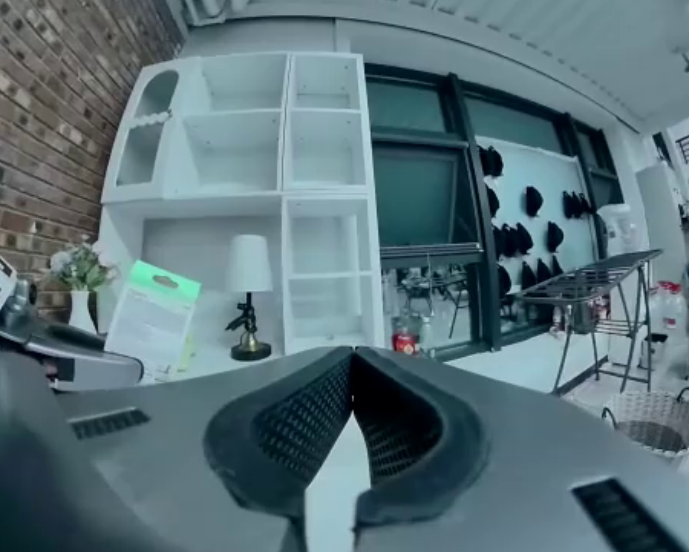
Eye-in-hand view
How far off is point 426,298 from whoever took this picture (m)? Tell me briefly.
From where the picture was taken, point 426,298 is about 1.52 metres away.
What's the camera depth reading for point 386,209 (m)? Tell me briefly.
From the viewpoint of this photo, point 386,209 is 1.47 metres away.
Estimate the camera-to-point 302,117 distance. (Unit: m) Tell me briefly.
The range from the camera to point 302,117 is 0.71 metres.
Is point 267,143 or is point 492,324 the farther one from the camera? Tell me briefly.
Checking point 267,143 against point 492,324, the farther from the camera turns out to be point 492,324.
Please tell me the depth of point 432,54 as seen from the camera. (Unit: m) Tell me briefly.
From the lens, point 432,54 is about 1.22 metres away.
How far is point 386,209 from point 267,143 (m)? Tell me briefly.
As the crow flies, point 386,209 to point 267,143 is 0.87 metres.
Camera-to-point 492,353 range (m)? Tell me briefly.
Point 492,353 lies at roughly 1.40 metres from the camera.
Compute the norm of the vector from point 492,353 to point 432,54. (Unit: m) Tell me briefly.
Measured in 3D, the distance from point 492,353 to point 432,54 is 2.25 metres.
